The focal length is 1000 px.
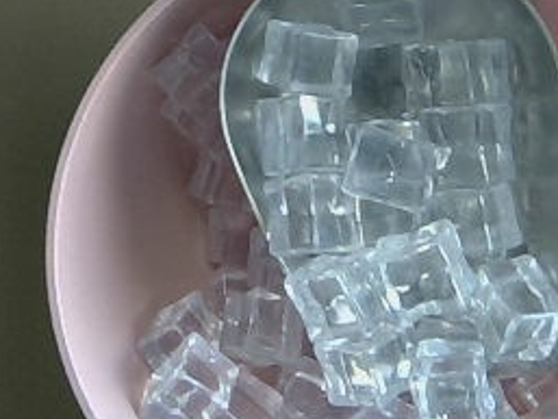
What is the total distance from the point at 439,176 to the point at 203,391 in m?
0.105

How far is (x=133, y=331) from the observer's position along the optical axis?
1.147 feet

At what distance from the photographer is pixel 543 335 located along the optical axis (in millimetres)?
310

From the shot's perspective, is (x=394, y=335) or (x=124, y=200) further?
(x=124, y=200)

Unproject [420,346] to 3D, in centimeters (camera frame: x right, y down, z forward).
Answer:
(4.3, 4.2, 31.6)

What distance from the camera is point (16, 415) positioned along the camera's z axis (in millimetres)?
404

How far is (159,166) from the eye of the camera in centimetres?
36.1

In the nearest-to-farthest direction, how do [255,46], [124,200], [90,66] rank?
[255,46] < [124,200] < [90,66]

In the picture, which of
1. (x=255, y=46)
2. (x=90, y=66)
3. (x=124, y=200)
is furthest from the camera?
(x=90, y=66)

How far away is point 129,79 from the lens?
314mm

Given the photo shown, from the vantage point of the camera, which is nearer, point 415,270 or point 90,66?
point 415,270

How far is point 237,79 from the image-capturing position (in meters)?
0.310

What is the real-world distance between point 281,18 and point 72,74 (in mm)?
129

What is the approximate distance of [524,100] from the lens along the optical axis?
30.9cm

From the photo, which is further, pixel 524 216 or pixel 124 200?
pixel 124 200

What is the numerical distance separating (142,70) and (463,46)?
102 mm

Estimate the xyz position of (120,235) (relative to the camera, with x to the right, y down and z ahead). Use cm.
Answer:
(-5.4, 0.9, 34.3)

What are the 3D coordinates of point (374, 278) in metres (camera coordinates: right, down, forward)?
(0.029, 0.021, 0.311)

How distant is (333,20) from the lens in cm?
30.6

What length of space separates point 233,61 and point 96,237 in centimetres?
7.5

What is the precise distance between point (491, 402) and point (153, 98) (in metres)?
0.146

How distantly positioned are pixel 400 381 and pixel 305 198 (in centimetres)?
6.3

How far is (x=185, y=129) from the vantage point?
35.1 centimetres
